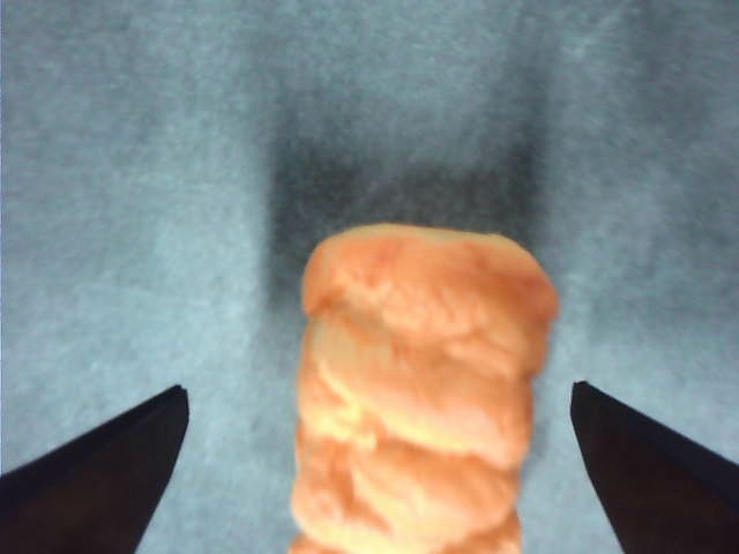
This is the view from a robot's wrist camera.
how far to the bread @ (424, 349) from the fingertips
Around 1 inch to the bread @ (424, 349).

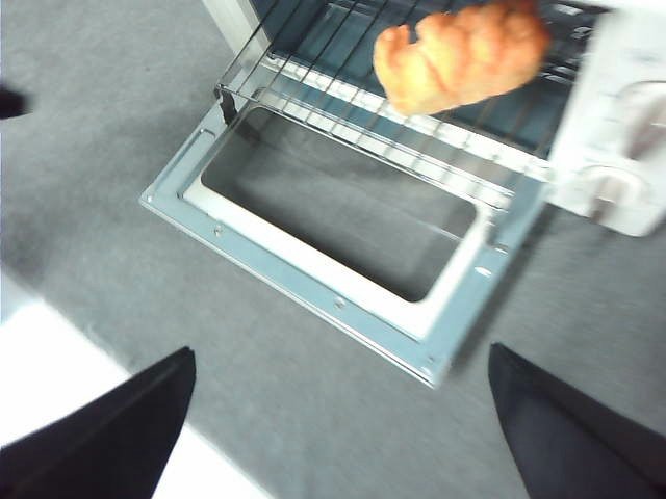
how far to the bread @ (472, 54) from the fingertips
Around 10 inches to the bread @ (472, 54).

